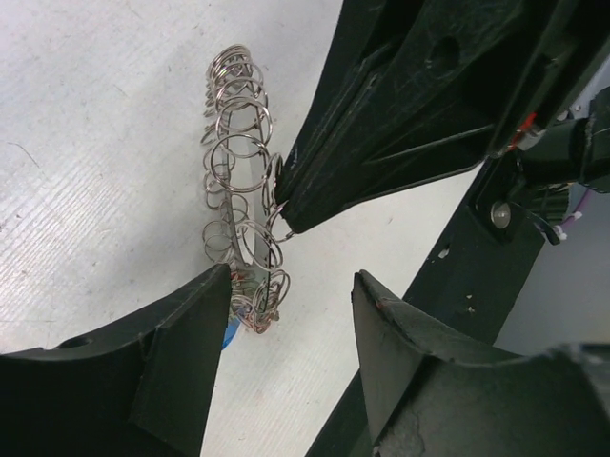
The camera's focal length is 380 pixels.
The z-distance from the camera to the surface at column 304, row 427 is 30.3 centimeters.
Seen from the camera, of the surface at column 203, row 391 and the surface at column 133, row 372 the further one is the surface at column 203, row 391.
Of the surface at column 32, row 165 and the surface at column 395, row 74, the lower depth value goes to the surface at column 395, row 74.
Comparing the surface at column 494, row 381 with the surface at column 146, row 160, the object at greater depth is the surface at column 146, row 160.
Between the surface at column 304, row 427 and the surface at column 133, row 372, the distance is 27.0 centimeters.
